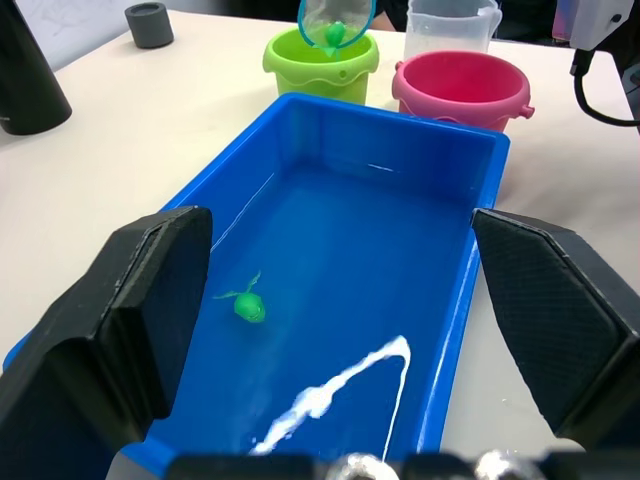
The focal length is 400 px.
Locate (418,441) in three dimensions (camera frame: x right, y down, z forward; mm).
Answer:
(41, 82, 157)

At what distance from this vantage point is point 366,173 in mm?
355

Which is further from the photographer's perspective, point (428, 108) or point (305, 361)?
point (428, 108)

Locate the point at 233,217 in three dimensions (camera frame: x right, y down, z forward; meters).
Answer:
(-0.068, -0.017, 0.315)

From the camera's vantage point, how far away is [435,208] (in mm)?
329

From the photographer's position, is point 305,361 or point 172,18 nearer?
point 305,361

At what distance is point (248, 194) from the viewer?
32.9 centimetres

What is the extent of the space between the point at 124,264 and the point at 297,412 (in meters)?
0.183

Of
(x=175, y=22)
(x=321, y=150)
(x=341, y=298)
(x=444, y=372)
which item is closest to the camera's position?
(x=444, y=372)

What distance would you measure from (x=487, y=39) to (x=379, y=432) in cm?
40.7

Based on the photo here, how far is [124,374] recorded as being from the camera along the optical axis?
6.1cm

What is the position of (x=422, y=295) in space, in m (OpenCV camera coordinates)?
(0.071, 0.038, 0.265)

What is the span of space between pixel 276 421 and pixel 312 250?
12.5 cm

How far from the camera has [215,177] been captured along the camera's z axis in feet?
0.920

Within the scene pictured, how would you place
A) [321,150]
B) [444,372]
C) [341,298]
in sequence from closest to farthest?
[444,372]
[341,298]
[321,150]

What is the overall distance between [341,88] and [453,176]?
0.135 metres

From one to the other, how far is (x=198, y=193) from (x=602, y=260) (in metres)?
0.242

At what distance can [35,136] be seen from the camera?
1.566 ft

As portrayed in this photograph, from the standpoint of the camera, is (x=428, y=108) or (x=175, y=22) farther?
(x=175, y=22)

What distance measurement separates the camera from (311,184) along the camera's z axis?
35.3cm

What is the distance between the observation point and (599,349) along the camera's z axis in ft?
0.190

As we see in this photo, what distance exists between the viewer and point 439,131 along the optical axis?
310mm

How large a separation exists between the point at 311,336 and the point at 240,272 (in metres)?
0.073
